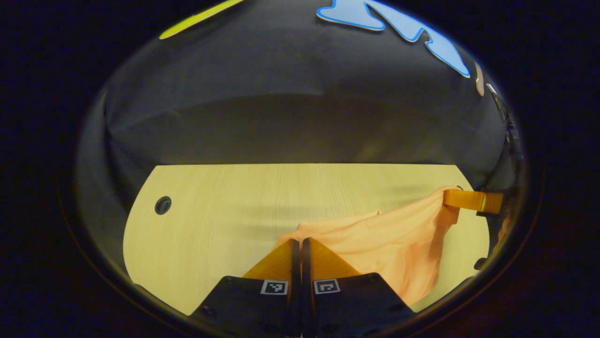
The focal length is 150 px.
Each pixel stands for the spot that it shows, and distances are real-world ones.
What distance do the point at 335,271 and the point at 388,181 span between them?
332 millimetres

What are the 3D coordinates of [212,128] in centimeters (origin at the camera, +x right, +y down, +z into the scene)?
(-18.9, -10.7, 27.1)

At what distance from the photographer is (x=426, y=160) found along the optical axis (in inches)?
15.45

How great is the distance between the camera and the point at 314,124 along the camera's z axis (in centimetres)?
29.1

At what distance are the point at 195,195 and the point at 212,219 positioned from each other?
90 millimetres

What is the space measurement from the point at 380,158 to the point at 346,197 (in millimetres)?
181

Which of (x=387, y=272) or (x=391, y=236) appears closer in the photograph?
(x=387, y=272)

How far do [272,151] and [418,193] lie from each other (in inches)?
15.63

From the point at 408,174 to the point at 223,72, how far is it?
1.731 ft

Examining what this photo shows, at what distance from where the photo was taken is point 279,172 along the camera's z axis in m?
0.345

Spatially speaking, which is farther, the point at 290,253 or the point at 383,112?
the point at 383,112

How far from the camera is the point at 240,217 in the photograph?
25.1 cm

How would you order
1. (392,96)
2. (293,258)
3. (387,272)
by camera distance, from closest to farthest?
1. (293,258)
2. (387,272)
3. (392,96)

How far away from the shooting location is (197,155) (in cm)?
31.8

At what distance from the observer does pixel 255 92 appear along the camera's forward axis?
23.0 cm

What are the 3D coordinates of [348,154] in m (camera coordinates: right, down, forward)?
(0.119, -0.050, 0.357)

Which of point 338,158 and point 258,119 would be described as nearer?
point 258,119

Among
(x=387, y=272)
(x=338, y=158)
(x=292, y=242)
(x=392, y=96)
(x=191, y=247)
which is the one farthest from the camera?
(x=338, y=158)

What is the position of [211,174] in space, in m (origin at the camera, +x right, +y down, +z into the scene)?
(-0.219, 0.008, 0.325)

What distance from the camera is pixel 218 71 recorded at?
0.181m

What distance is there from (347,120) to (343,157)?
0.115 metres

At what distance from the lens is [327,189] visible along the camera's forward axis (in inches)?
12.34

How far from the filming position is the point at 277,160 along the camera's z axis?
1.170 ft
